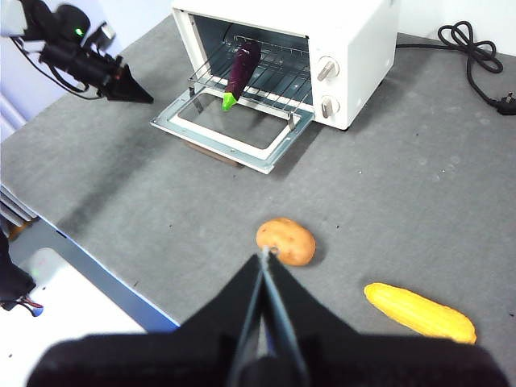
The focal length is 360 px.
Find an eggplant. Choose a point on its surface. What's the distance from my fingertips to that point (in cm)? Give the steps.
Where the fingertips would meet: pixel (264, 262), depth ~ 13.4 cm
Eggplant: pixel (243, 72), depth ~ 68.0 cm
Ahead = object depth - fingertip depth = 68.0 - 13.4 = 54.6 cm
Right of the fingertips ~ -4.0 cm
Down from the fingertips ~ -25.0 cm
Straight-line distance = sqrt(ahead**2 + right**2 + down**2) = sqrt(54.6**2 + (-4.0)**2 + (-25.0)**2) = 60.2 cm
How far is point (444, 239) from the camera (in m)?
0.531
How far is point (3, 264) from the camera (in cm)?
53.3
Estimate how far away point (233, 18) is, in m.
0.601
